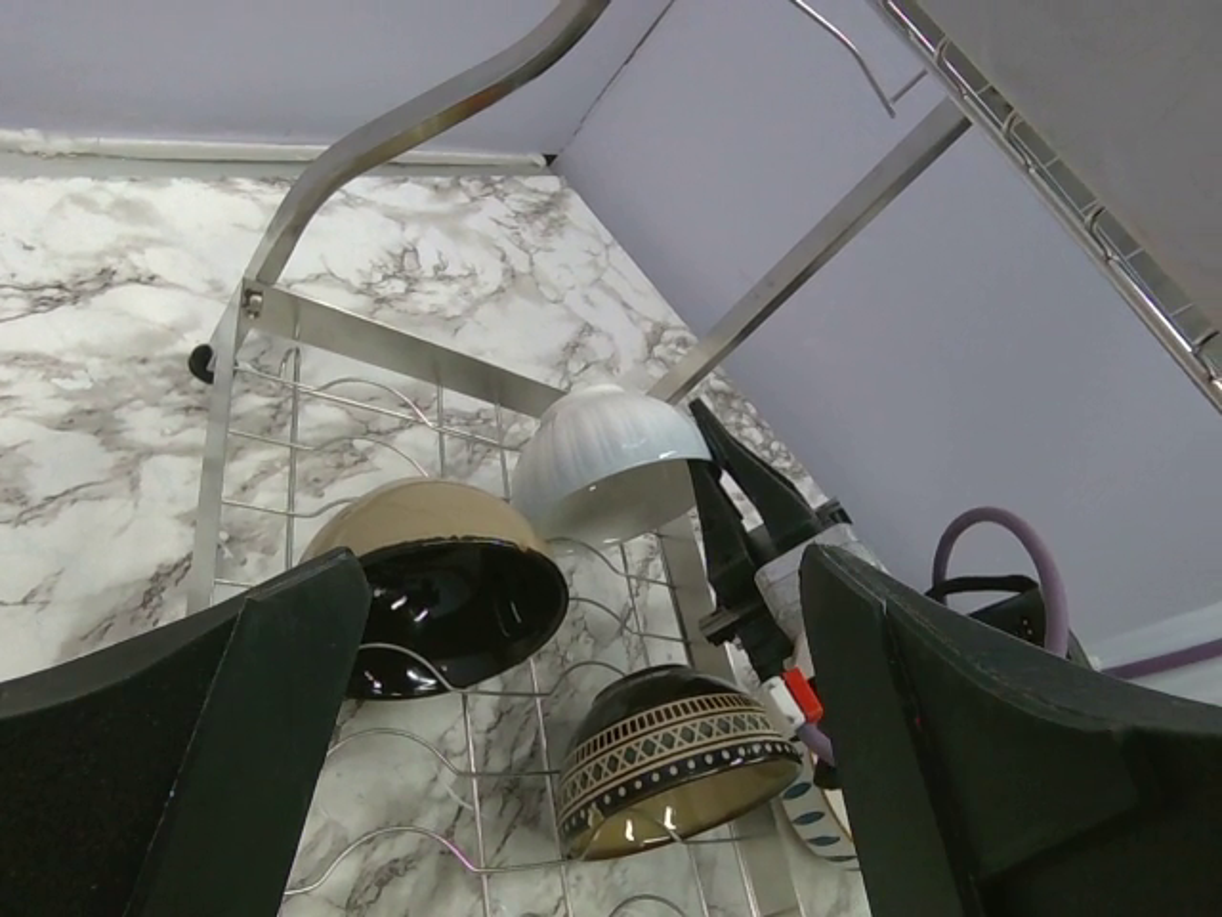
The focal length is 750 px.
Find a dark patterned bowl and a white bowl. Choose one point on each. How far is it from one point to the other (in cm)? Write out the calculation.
Dark patterned bowl: at (676, 753), depth ≈ 29.7 cm
White bowl: at (600, 476), depth ≈ 36.0 cm
Offset in the image plane ≈ 11.4 cm
Depth offset = 36.0 − 29.7 = 6.3 cm
Total distance = √(offset in the image plane² + depth offset²) = √(11.4² + 6.3²) = 13.0 cm
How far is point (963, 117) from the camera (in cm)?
35.7
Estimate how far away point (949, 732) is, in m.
0.085
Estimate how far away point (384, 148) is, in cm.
31.5
